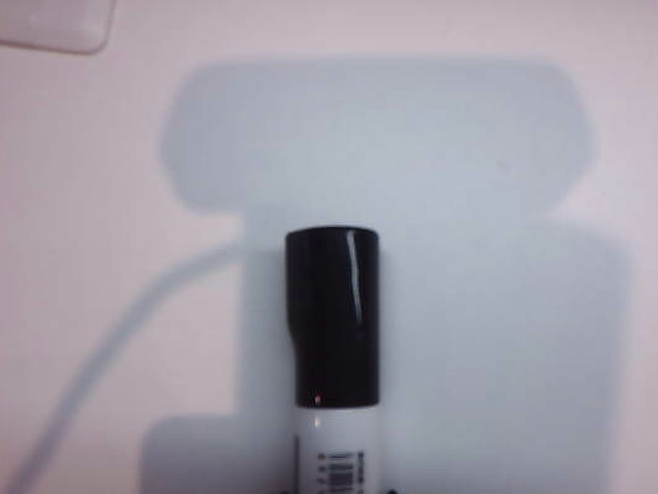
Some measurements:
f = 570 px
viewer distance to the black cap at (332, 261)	9 centimeters
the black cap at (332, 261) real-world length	3 centimeters
